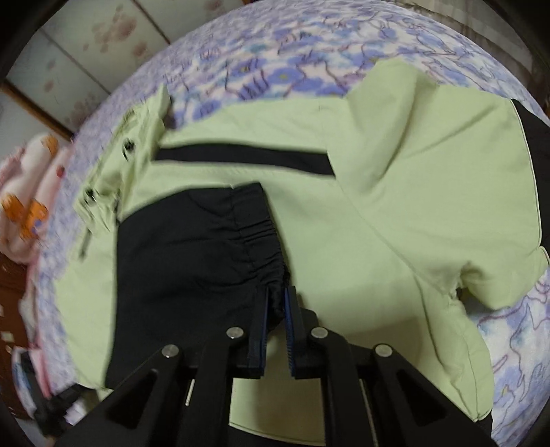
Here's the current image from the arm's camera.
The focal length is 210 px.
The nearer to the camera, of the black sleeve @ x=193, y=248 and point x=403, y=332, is point x=403, y=332.
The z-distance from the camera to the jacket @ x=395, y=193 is 11.6 centimetres.
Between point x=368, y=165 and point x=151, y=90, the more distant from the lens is point x=151, y=90.
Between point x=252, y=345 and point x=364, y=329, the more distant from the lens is point x=364, y=329.
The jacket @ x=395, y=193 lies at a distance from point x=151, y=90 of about 60.6 centimetres.
